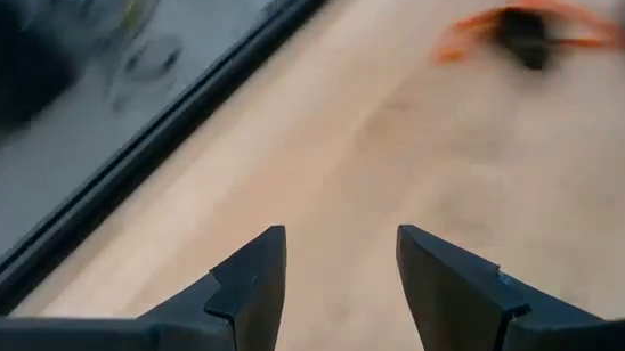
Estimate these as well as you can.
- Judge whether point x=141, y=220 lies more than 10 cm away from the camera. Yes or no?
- yes
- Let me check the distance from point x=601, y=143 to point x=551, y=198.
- 4.8 cm
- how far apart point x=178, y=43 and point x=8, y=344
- 221.6 cm
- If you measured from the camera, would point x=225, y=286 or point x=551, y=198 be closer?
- point x=225, y=286
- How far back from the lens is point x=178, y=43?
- 200.6 cm
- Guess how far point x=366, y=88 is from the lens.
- 26.5 cm
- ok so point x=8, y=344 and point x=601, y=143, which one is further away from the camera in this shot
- point x=601, y=143
